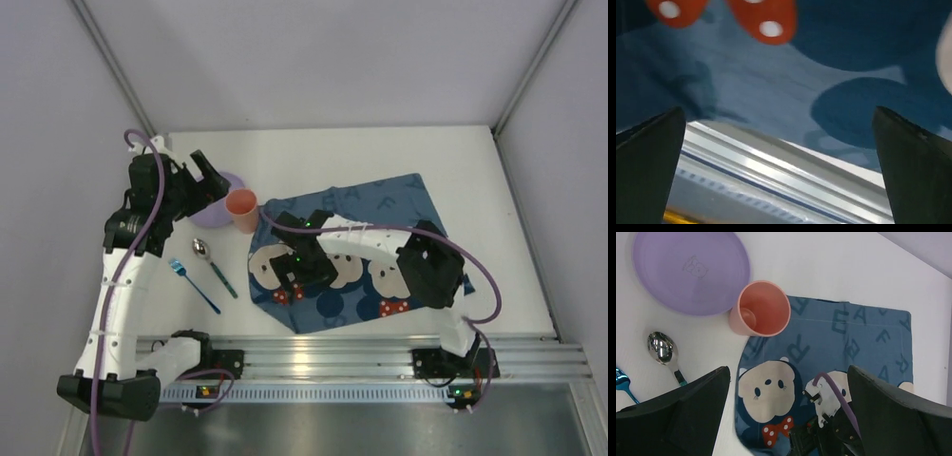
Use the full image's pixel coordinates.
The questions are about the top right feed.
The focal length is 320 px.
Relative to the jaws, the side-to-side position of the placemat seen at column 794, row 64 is 0.8 centimetres to the right.
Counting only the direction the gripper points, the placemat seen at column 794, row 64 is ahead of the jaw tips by 2.9 centimetres.
